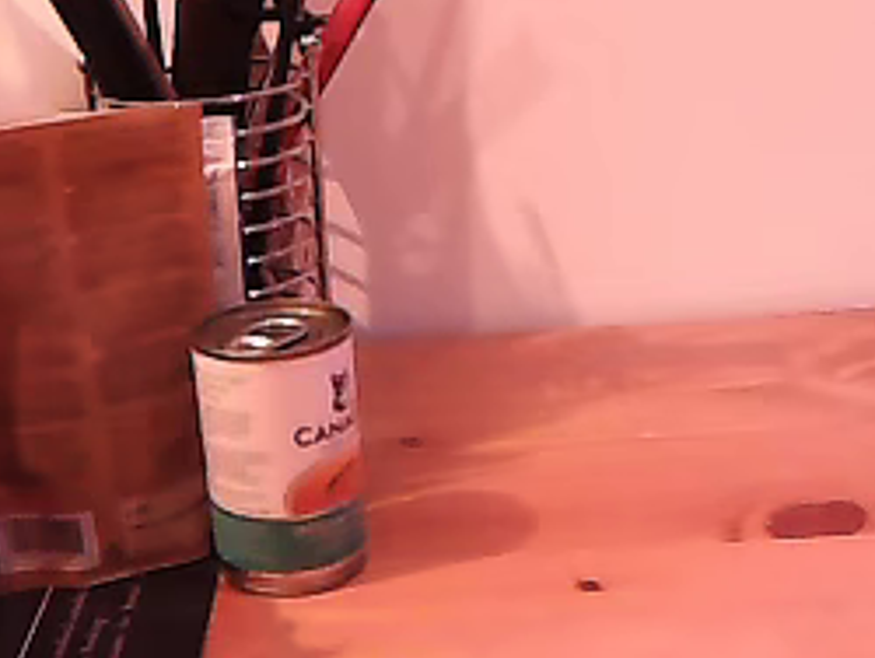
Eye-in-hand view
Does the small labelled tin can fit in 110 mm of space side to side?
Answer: Yes.
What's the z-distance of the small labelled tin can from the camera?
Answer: Around 483 mm.
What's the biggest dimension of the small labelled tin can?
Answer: Around 99 mm.
